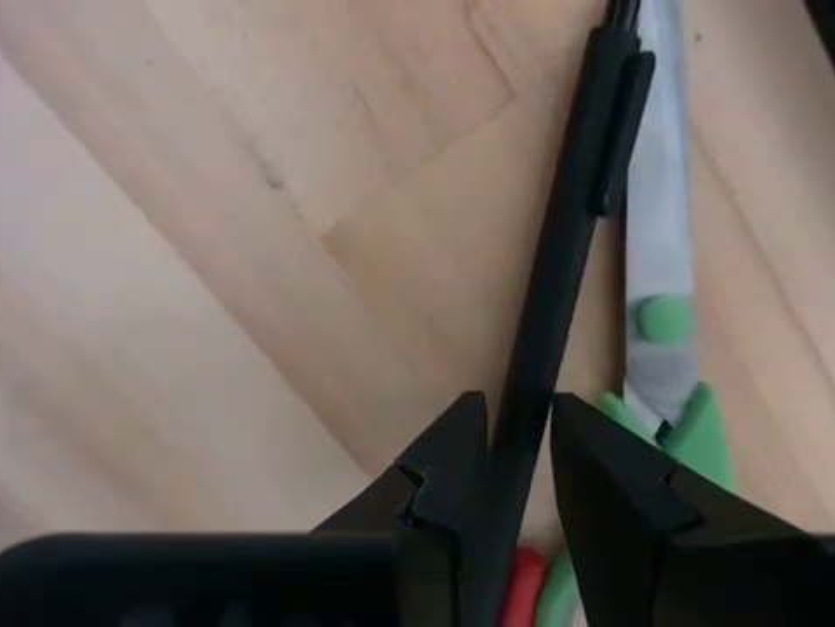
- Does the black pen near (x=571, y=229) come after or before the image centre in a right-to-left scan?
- Before.
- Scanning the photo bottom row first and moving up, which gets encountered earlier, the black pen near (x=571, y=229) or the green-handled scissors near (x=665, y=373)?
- The green-handled scissors.
